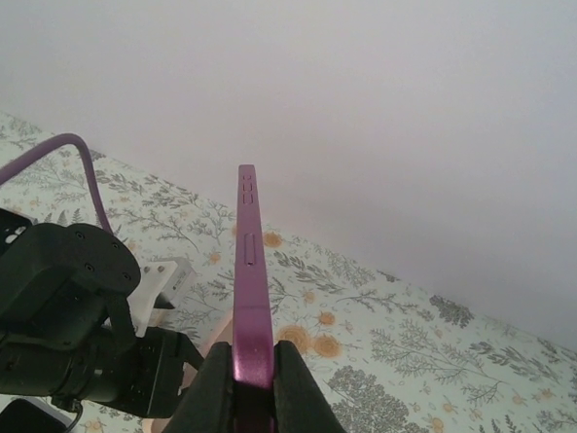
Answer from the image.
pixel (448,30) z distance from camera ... 38.6 centimetres
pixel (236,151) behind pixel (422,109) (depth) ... 13.0 centimetres
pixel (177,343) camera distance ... 32.8 centimetres
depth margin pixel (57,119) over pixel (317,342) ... 16.6 centimetres
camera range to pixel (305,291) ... 55.9 centimetres
